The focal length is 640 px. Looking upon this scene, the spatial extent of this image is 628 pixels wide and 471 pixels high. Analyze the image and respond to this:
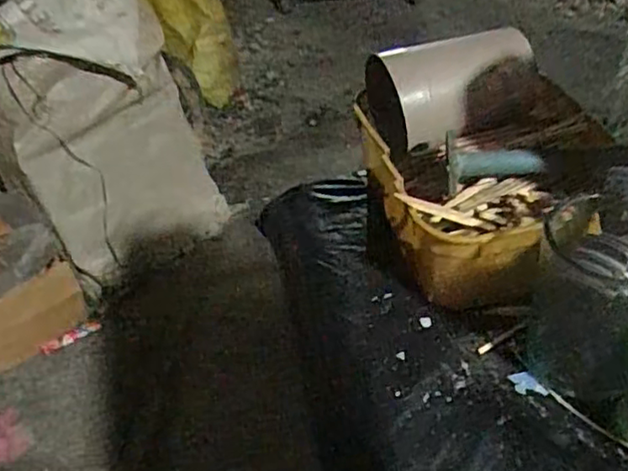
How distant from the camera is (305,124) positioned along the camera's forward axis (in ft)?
8.313

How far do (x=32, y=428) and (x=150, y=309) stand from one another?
34.0 cm

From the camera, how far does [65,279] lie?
153.6 centimetres

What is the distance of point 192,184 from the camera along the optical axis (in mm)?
1696

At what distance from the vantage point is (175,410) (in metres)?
1.309

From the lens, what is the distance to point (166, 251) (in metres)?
1.666

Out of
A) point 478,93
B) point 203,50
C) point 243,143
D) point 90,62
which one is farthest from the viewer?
point 203,50

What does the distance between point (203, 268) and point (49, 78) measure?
52.7 centimetres

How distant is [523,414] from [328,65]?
247.0cm

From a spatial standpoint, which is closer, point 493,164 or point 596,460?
point 596,460

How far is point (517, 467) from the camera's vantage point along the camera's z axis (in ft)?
1.040

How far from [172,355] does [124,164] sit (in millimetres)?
504

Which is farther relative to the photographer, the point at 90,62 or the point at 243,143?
the point at 243,143

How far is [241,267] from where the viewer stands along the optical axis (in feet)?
5.179

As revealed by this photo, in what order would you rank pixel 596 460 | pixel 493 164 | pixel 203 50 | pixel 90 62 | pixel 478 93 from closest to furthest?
pixel 596 460
pixel 493 164
pixel 478 93
pixel 90 62
pixel 203 50

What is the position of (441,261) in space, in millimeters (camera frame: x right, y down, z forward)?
(76, 15, 373)

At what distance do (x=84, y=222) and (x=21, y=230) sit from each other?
0.624 ft

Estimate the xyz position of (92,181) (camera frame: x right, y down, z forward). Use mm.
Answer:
(-500, -122, 1580)

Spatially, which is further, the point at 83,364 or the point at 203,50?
the point at 203,50

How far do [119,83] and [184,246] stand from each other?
408 millimetres

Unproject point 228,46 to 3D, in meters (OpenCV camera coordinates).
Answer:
(-0.314, -0.718, 2.565)

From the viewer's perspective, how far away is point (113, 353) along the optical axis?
1428mm

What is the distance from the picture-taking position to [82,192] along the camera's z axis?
5.155ft
